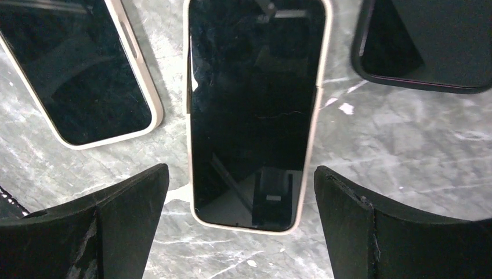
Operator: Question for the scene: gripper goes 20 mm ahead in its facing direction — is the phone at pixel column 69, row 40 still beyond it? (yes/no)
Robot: Yes.
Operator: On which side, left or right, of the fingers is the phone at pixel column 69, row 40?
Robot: Left.
